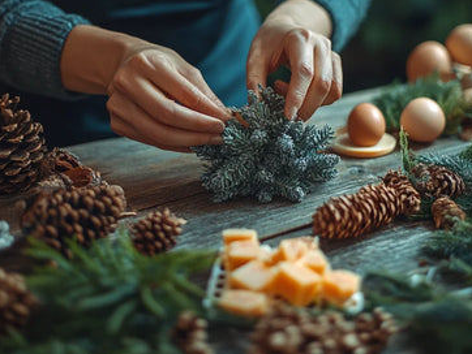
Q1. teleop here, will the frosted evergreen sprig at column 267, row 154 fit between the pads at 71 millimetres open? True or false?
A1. False.

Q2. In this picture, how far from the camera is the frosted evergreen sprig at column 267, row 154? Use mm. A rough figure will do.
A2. 754 millimetres.

